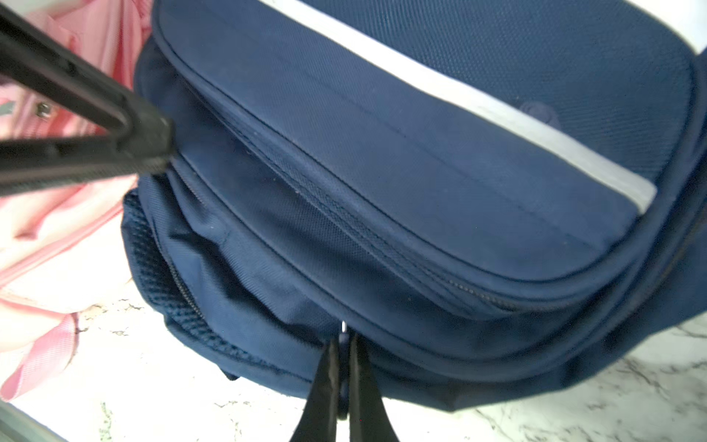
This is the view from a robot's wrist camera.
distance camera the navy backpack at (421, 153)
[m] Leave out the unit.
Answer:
0.083
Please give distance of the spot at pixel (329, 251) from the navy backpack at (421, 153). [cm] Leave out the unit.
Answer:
4.8
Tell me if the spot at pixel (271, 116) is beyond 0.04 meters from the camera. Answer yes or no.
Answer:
yes
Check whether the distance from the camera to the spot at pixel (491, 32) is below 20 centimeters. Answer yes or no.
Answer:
yes
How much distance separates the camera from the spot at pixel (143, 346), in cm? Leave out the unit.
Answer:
19.2
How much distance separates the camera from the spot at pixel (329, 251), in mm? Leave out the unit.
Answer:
99
